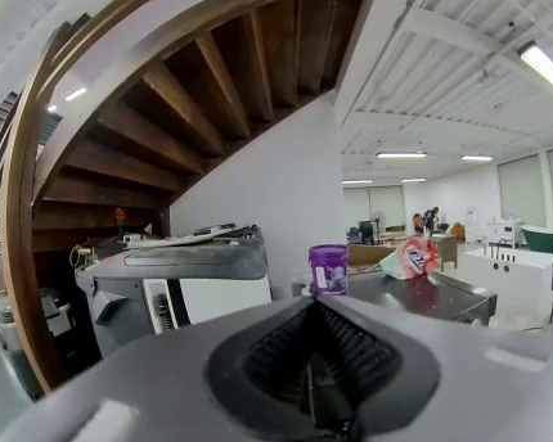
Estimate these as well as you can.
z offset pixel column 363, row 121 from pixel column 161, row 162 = 1.1 meters
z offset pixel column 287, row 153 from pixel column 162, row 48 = 1.2 meters
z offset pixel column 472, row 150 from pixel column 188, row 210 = 1.2 meters
